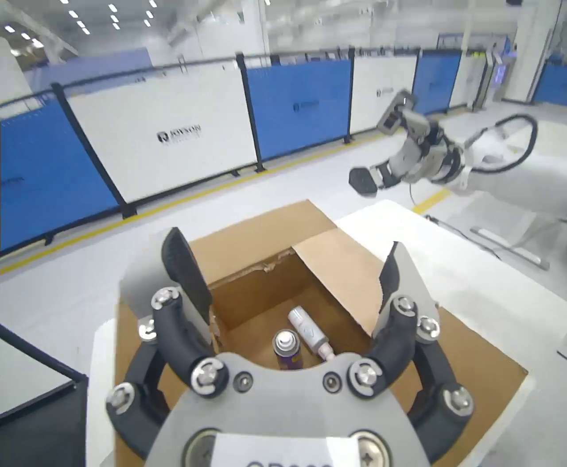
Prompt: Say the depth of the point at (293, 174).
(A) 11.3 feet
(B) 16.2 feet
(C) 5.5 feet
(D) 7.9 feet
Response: (D) 7.9 feet

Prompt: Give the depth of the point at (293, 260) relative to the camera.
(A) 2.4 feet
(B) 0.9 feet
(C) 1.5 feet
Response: (C) 1.5 feet

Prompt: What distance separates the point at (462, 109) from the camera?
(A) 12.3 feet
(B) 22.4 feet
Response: (A) 12.3 feet

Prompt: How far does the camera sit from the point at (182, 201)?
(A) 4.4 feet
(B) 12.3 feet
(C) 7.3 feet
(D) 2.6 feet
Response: (C) 7.3 feet

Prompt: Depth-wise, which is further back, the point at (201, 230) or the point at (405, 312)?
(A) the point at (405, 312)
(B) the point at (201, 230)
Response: (B) the point at (201, 230)

